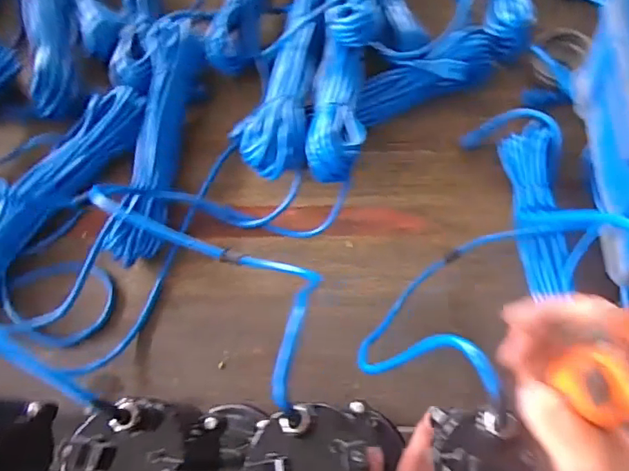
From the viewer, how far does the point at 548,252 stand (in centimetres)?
56.6

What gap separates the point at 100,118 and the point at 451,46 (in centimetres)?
49.1

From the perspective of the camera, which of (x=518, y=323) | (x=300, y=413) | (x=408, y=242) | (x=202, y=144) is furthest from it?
(x=202, y=144)

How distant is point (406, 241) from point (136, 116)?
420 millimetres

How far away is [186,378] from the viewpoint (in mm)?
628

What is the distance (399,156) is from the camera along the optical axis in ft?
2.311

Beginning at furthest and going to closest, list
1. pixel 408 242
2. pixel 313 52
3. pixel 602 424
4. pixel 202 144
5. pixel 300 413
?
pixel 202 144 > pixel 313 52 > pixel 408 242 > pixel 300 413 > pixel 602 424

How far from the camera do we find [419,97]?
705 millimetres

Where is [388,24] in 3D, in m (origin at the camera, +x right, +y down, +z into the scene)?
(0.108, -0.297, 0.738)

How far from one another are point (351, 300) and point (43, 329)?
0.363 m

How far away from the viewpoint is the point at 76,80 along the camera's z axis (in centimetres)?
84.7

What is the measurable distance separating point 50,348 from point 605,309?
0.623 m

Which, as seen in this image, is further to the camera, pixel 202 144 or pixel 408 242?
pixel 202 144

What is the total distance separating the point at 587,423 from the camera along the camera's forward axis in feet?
0.715

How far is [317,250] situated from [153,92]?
0.323 m

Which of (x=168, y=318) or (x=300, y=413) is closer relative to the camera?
(x=300, y=413)

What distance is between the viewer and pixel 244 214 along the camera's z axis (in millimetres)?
694

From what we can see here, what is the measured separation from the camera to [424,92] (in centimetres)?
70.2

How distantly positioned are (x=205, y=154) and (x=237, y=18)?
20.2 cm

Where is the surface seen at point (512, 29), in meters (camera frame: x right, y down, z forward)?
(0.273, -0.282, 0.691)

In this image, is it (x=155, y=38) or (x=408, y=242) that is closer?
(x=408, y=242)

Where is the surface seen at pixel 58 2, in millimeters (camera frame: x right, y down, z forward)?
(-387, -357, 884)

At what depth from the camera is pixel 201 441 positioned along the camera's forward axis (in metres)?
0.402
